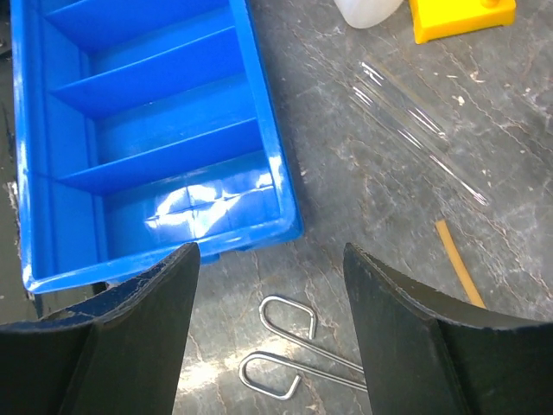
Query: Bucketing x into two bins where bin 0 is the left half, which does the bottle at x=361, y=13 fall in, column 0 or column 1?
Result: column 1
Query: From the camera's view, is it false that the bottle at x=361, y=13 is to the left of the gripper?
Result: yes
